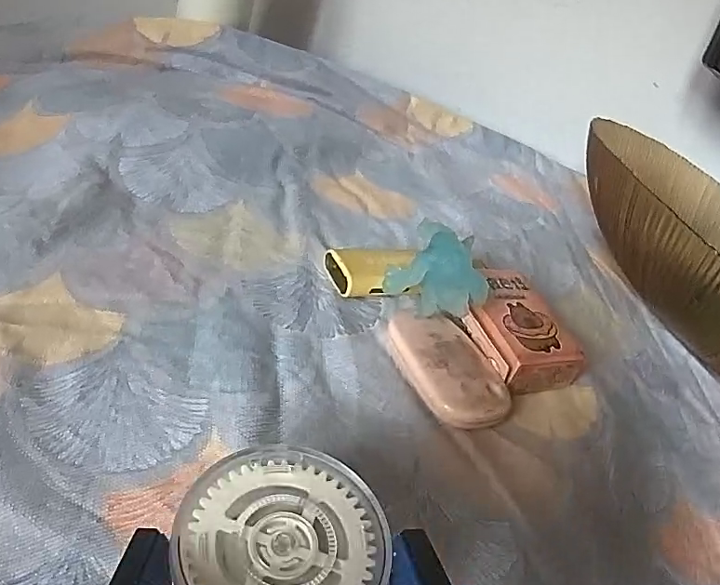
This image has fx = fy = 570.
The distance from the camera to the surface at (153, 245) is 21.2 cm.
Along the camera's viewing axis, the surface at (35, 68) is 29.2 cm out.
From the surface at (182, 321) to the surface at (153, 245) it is 4.4 cm.
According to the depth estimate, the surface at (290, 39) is 41.4 cm from the camera.
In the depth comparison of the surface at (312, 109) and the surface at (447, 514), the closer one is the surface at (447, 514).
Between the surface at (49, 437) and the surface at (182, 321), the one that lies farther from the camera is the surface at (182, 321).
